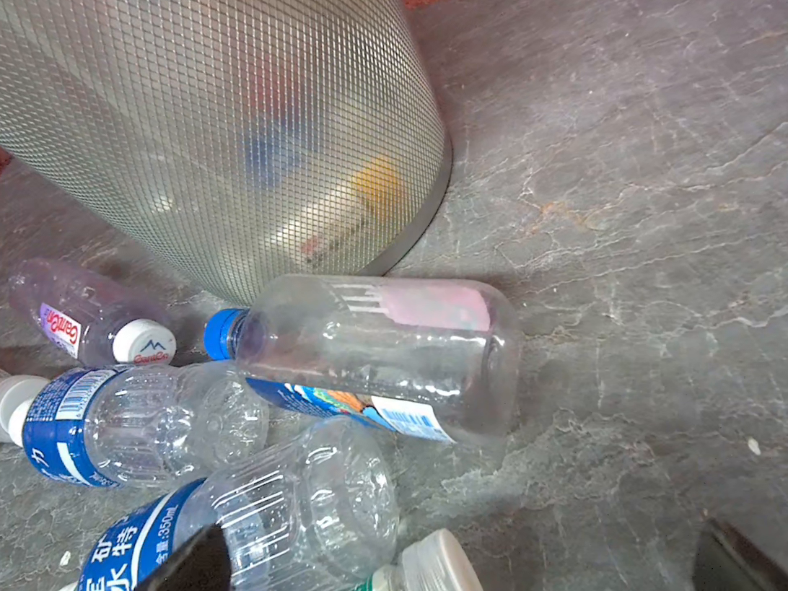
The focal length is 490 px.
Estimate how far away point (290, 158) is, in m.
0.245
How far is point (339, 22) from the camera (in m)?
0.234
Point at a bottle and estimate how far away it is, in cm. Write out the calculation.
Location: (389, 351)
Edges: (354, 416), (369, 278)
Apparent size = √((369 − 354)² + (416 − 278)²) = 139 px
Actual size ≈ 6.1 cm
Depth = focal length × actual size ÷ apparent size = 490 × 6.1 ÷ 139 = 21.5 cm
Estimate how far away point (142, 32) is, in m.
0.183
